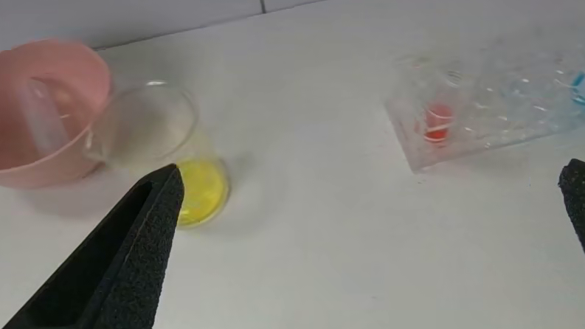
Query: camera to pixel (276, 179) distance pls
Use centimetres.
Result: 45.7 cm
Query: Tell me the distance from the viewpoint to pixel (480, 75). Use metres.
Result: 0.492 m
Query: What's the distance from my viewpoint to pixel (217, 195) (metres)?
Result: 0.440 m
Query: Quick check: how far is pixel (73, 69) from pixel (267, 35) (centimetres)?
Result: 20.6 cm
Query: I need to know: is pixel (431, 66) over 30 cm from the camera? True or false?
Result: true
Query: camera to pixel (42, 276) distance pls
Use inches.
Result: 17.1 in
